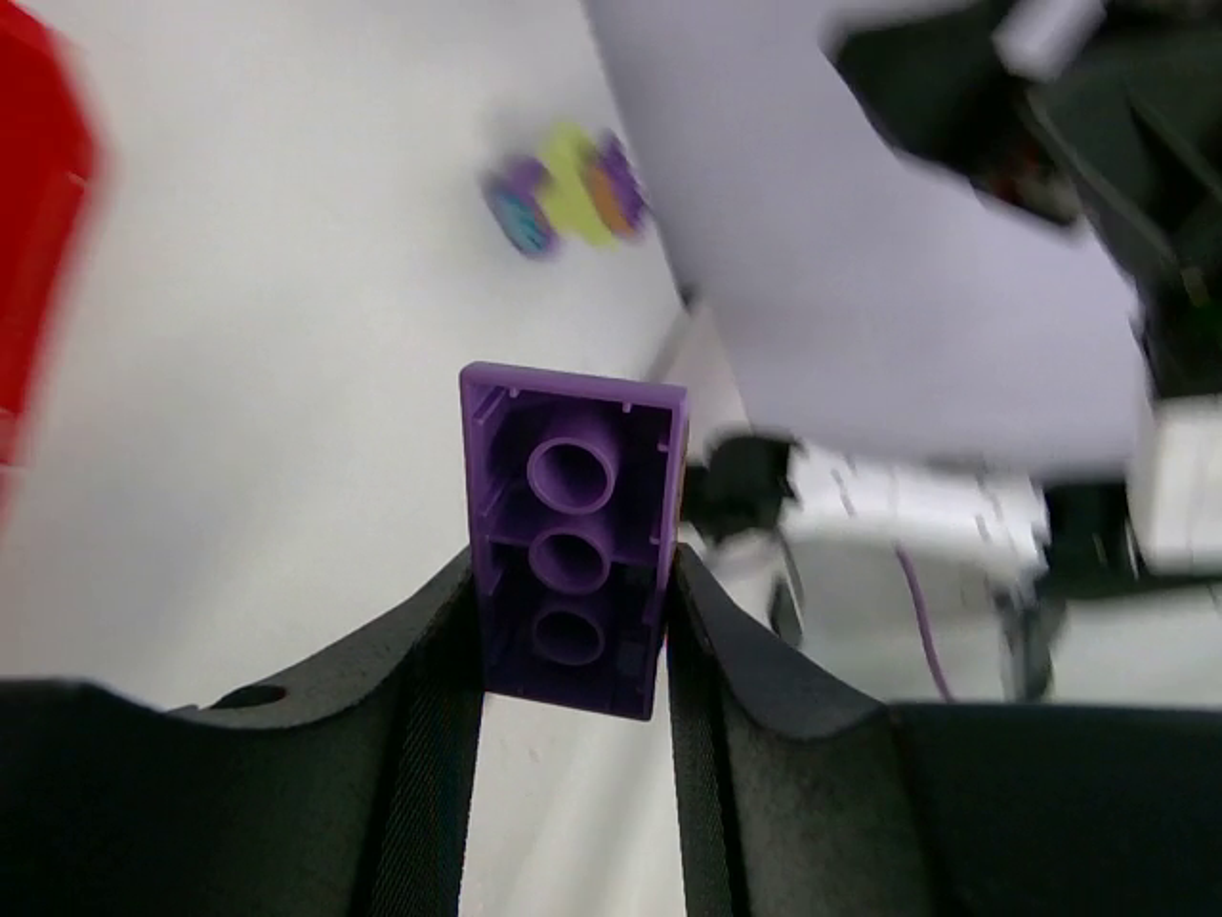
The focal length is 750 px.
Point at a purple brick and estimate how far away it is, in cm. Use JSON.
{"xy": [575, 457], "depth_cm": 11.9}
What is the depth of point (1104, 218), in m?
0.229
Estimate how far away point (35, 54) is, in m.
0.215
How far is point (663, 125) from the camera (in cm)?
72.8
